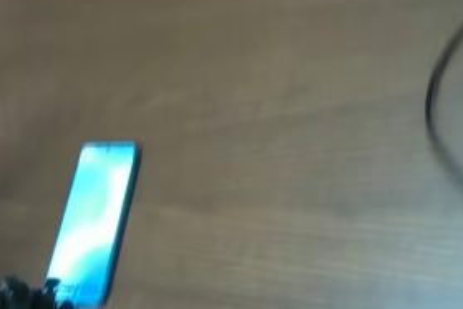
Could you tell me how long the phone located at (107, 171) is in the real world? about 16.1 cm
